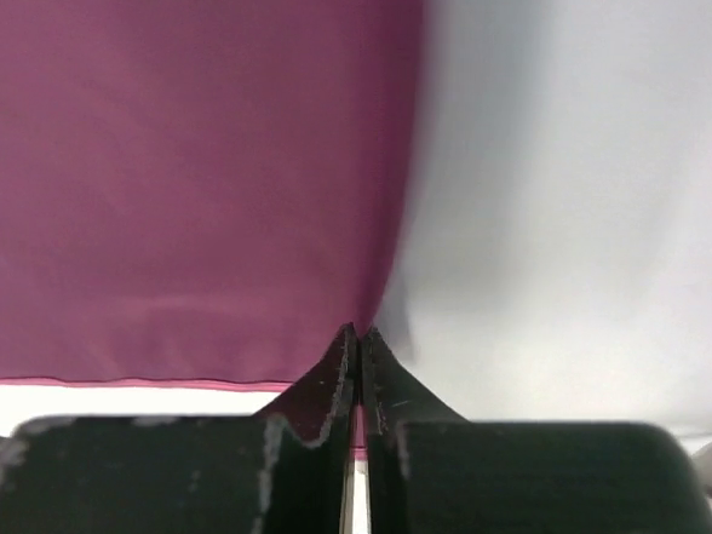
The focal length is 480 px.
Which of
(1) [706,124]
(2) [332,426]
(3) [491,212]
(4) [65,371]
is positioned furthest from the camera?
(4) [65,371]

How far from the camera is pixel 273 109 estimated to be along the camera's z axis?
133 mm

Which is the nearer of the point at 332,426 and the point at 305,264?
the point at 332,426

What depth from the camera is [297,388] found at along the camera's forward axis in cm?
9.3

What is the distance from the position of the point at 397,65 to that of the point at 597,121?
0.160 feet

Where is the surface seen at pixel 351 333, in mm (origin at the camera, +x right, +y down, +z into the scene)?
(-1, 18, 132)

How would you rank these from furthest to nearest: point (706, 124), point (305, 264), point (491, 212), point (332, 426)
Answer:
point (305, 264) → point (491, 212) → point (706, 124) → point (332, 426)

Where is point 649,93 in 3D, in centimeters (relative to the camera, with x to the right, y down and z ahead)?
(6.4, -3.8, 10.3)

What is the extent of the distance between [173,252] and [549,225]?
0.450 ft

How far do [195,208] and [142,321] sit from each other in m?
0.09

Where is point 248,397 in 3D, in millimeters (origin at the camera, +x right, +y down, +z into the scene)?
(-55, 66, 241)

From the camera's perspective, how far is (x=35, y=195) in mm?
191

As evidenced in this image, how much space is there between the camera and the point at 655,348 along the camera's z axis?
14.4 centimetres

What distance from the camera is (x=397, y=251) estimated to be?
0.15m

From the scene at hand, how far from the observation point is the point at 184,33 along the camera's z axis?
0.421 ft

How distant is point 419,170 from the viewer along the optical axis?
13.1 cm

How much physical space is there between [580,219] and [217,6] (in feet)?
0.36

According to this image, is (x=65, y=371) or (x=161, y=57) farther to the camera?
(x=65, y=371)

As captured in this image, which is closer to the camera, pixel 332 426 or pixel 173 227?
pixel 332 426

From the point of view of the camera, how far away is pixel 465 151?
0.12m

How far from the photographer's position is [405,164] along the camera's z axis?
13.2cm

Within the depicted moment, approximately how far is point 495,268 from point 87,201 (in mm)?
152

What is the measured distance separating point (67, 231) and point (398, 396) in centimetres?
17.5
